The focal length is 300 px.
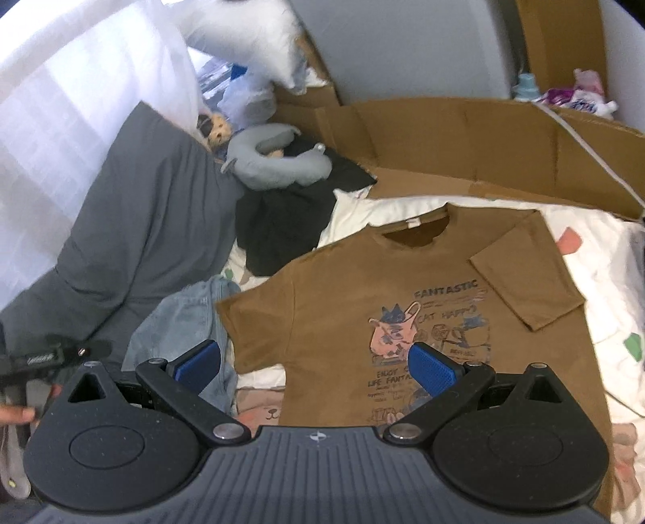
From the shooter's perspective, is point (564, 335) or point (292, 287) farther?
point (292, 287)

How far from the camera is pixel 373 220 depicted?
27.07 inches

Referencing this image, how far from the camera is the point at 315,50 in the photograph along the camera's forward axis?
646 mm

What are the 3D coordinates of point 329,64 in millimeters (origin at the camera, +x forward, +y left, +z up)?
(668, -24, 560)

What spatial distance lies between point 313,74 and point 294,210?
1.280 feet

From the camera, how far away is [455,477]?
40mm

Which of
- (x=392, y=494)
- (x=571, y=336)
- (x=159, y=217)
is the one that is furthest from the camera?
(x=159, y=217)

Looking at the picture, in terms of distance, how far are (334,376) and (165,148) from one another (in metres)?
0.67

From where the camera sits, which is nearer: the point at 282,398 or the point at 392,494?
the point at 392,494

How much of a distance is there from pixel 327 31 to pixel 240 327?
75.7 centimetres

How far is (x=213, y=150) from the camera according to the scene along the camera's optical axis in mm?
785

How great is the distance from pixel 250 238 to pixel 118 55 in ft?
2.28

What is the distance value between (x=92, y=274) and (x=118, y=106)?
1.511ft

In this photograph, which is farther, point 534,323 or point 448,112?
point 448,112

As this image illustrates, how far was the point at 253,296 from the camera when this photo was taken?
2.199 ft

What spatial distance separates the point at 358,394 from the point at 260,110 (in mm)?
769

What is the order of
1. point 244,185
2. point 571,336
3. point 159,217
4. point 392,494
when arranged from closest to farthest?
point 392,494, point 571,336, point 159,217, point 244,185

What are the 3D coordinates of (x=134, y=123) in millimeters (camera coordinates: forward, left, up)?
(615, 498, 397)

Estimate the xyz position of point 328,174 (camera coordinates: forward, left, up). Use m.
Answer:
(0.778, -0.020, 0.262)

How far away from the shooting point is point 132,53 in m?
0.55

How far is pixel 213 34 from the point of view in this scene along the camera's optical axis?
1.915 ft

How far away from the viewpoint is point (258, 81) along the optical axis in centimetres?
69.5

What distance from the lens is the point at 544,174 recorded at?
500mm
